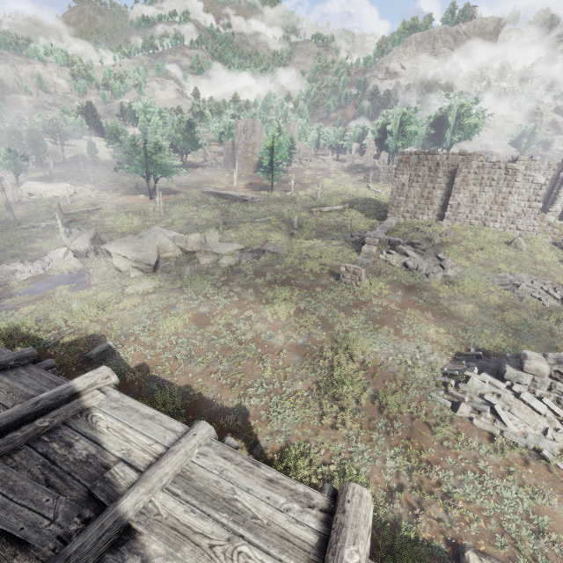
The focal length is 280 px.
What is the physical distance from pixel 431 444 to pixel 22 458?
9692mm

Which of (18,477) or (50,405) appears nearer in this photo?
(18,477)

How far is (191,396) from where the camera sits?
32.2 ft

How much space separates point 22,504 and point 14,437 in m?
1.10

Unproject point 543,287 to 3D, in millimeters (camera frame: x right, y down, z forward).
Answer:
(14977, 327, 16109)

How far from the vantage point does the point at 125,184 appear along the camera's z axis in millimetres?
59938

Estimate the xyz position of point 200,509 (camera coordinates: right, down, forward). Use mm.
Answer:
(-878, 2463, 3037)

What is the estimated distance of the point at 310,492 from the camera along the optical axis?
11.1 feet

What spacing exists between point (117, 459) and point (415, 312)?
13954 millimetres

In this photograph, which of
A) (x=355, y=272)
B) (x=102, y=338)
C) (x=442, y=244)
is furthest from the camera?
(x=442, y=244)

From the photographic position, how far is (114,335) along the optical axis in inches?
467

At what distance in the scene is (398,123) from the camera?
4972cm

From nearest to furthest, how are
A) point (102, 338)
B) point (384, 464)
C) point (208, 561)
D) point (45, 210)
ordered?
point (208, 561) → point (384, 464) → point (102, 338) → point (45, 210)

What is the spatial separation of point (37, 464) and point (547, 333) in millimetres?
18423

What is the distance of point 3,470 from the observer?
9.80 ft

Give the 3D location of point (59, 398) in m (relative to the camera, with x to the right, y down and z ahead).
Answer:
(-3.34, 1.76, 4.23)

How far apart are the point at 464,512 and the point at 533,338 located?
983cm

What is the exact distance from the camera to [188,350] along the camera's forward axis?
1148 centimetres

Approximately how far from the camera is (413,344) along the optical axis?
12.4 meters

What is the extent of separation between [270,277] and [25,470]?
1364cm

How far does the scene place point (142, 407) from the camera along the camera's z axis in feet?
14.5

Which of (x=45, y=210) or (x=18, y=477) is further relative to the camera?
(x=45, y=210)

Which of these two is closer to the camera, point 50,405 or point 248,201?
point 50,405
